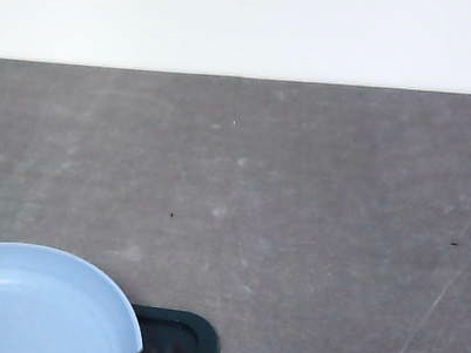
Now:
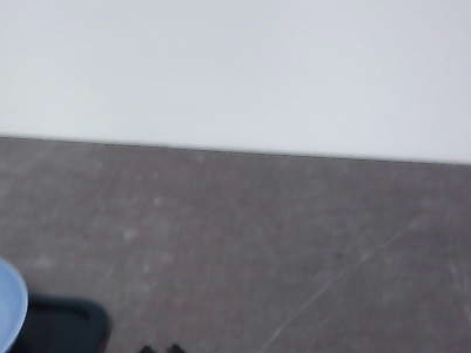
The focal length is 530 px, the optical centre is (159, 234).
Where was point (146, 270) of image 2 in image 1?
[245, 264]
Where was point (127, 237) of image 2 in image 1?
[216, 216]
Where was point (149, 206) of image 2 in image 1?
[235, 170]
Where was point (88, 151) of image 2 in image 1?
[155, 87]
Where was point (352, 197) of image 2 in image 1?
[461, 155]
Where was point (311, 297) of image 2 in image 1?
[431, 304]
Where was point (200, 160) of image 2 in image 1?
[281, 98]
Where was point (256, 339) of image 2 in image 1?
out of view
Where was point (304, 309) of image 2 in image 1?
[426, 321]
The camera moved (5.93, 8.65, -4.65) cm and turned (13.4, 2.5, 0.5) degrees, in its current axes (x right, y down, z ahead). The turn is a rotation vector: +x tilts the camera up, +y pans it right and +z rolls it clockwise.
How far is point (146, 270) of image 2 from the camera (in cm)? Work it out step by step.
Match in image 1: (245, 264)
Lens distortion: small
Corrected for the turn = (245, 264) rotated by (-13.4, -2.5, -0.5) degrees = (225, 391)
Disparity in y = 391 - 270 = 121 px
Pixels from centre = 391 - 234 = 157 px
Depth = (focal length * move down - pixels from centre * move ahead) / disparity = (530 * 8.65 - 157 * (-4.65)) / 121 = (4584.5 - (-730.05)) / 121 = 5314.55 / 121 = 43.9 cm
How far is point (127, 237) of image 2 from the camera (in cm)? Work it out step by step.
Match in image 1: (216, 216)
Lens distortion: small
Corrected for the turn = (216, 216) rotated by (-13.4, -2.5, -0.5) degrees = (194, 341)
Disparity in y = 341 - 237 = 104 px
Pixels from centre = 341 - 234 = 107 px
Depth = (focal length * move down - pixels from centre * move ahead) / disparity = (530 * 8.65 - 107 * (-4.65)) / 104 = (4584.5 - (-497.55)) / 104 = 5082.05 / 104 = 48.9 cm
